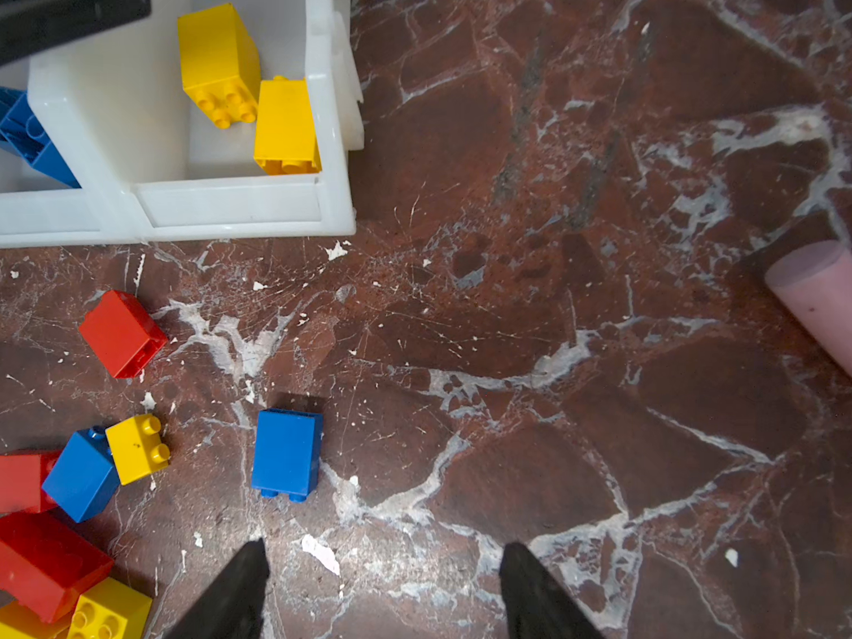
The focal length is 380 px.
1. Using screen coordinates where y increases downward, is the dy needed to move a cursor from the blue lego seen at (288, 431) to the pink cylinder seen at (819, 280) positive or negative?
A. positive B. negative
B.
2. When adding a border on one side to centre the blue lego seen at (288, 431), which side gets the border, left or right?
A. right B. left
B.
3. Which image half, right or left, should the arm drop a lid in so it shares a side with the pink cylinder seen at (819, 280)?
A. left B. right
B.
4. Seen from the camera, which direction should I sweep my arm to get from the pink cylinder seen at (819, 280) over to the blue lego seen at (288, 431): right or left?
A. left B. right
A.
